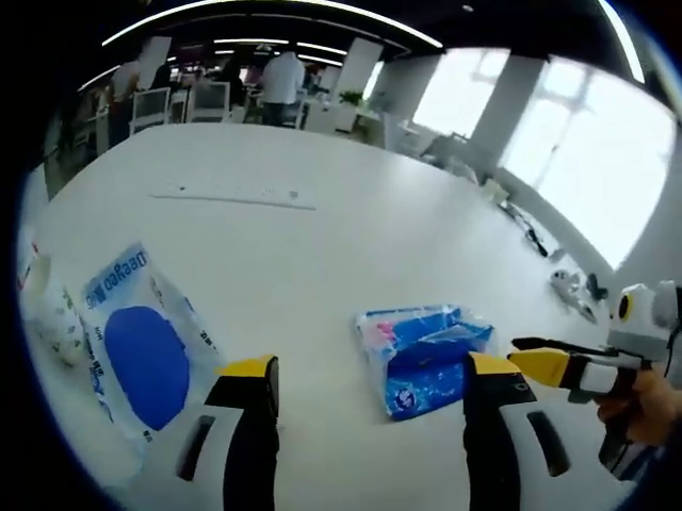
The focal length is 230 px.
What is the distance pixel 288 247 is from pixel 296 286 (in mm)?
60

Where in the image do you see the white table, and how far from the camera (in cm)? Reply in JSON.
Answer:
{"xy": [352, 235], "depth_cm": 31.4}

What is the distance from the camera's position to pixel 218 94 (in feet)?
4.427

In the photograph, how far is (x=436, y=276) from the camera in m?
0.308

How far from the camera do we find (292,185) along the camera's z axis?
0.370 meters

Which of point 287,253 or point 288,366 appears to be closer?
point 288,366

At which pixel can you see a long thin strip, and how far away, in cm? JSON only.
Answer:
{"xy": [233, 200], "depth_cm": 28.6}

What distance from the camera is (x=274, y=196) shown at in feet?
1.071

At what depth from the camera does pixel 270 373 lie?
9.0cm

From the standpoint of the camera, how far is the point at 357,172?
0.520m

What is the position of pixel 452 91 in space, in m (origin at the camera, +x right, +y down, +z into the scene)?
(1.391, -2.689, 2.575)

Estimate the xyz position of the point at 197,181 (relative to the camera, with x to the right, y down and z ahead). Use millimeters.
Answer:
(-285, -141, 294)

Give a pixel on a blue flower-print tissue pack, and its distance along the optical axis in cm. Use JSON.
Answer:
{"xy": [421, 357], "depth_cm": 17.5}

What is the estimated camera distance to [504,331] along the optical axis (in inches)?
10.56

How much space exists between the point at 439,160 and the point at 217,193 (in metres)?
1.921

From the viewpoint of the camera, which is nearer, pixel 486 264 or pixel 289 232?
pixel 289 232

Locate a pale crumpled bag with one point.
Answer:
(52, 319)

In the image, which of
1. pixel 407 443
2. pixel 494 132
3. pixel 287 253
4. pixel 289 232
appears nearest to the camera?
pixel 407 443

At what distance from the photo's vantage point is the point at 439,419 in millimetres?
155

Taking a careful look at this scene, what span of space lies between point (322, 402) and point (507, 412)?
13.3 cm

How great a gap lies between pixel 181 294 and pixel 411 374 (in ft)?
0.688
